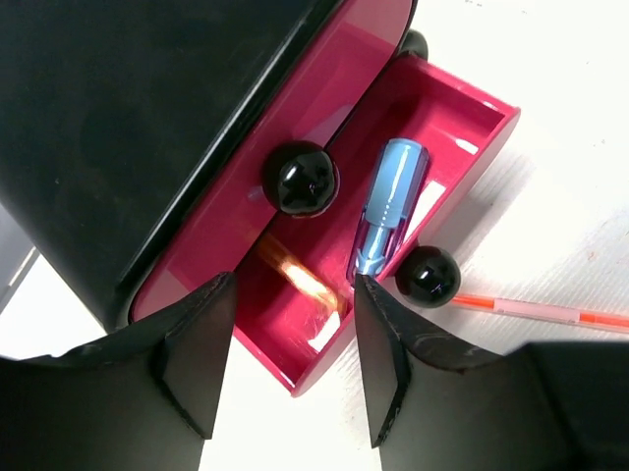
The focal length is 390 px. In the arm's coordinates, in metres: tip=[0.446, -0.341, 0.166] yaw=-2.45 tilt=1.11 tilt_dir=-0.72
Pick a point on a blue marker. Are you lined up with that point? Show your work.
Blue marker: at (387, 211)
Going straight down, the gripper lands at: (337, 292)
Gap right in the image: about 0.030 m
Gap up in the image: about 0.043 m
Image right, in the arm's axes = (cos(yaw), sin(yaw)) = (cos(-2.45), sin(-2.45)) = (-0.770, -0.638)
Image up, in the arm's axes = (-sin(yaw), cos(yaw)) = (0.638, -0.770)
Move = gap right * image right + gap up * image up = 0.030 * (-0.770, -0.638) + 0.043 * (0.638, -0.770) = (0.004, -0.052) m
Goal = tip + move = (0.446, -0.341) + (0.004, -0.052) = (0.450, -0.393) m
Distance to move = sqrt(0.004^2 + (-0.052)^2) = 0.052 m
Lined up (within 0.02 m)? 0.052 >= 0.02, so no
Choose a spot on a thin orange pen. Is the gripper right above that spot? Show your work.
Thin orange pen: at (548, 313)
Going straight down, the gripper lands at: (337, 292)
Gap right in the image: about 0.120 m
Gap up in the image: about -0.011 m
Image right, in the arm's axes = (cos(yaw), sin(yaw)) = (cos(-2.45), sin(-2.45)) = (-0.770, -0.638)
Image up, in the arm's axes = (-sin(yaw), cos(yaw)) = (0.638, -0.770)
Move = gap right * image right + gap up * image up = 0.120 * (-0.770, -0.638) + (-0.011) * (0.638, -0.770) = (-0.099, -0.068) m
Goal = tip + move = (0.446, -0.341) + (-0.099, -0.068) = (0.347, -0.409) m
Distance to move = sqrt((-0.099)^2 + (-0.068)^2) = 0.120 m
Lined up (within 0.02 m)? 0.120 >= 0.02, so no
